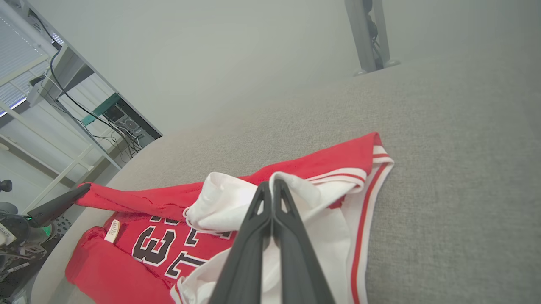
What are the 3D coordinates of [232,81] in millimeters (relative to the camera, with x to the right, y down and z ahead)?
(-127, -238, 711)

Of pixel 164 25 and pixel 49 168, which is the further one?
pixel 49 168

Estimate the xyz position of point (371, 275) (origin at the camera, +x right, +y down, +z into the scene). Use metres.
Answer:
(0.060, 0.073, 0.122)

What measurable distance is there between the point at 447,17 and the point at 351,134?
1.454 ft

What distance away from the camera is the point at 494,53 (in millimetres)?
216

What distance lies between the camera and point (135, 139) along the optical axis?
1547 millimetres

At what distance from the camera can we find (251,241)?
0.068 metres

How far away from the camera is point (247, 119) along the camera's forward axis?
0.382 meters

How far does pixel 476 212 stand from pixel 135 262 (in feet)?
1.002

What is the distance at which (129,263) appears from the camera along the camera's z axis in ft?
0.755

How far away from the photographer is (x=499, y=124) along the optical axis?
0.151 metres

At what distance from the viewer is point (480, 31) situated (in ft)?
1.374

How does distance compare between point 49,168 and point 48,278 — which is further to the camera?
point 49,168

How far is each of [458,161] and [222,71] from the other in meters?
0.679

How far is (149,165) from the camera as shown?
0.465 meters

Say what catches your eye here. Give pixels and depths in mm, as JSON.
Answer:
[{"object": "post", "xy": [364, 33], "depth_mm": 504}]

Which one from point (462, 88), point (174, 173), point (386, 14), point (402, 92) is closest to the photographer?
point (462, 88)

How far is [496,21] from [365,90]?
0.398 m
